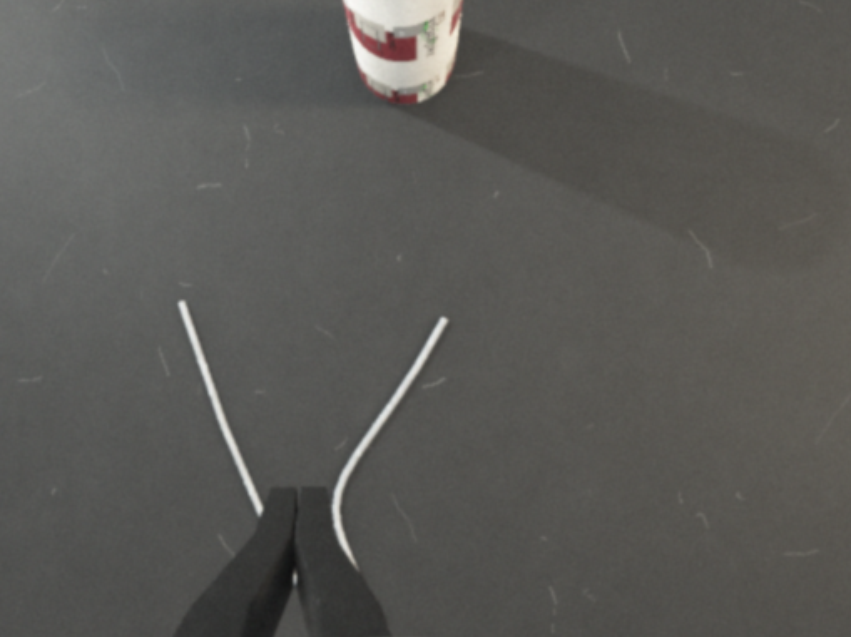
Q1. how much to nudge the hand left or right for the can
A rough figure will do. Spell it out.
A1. four centimetres right

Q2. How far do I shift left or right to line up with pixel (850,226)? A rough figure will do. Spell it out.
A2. twenty-eight centimetres right

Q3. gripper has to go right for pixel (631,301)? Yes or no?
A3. yes

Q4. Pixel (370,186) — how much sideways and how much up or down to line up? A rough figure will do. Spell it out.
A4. three centimetres right, then eight centimetres up

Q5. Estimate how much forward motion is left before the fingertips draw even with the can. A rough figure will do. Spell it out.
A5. twelve centimetres

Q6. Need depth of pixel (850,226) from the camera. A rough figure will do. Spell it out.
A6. thirty-three centimetres

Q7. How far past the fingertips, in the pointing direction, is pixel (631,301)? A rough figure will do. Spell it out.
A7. eighteen centimetres

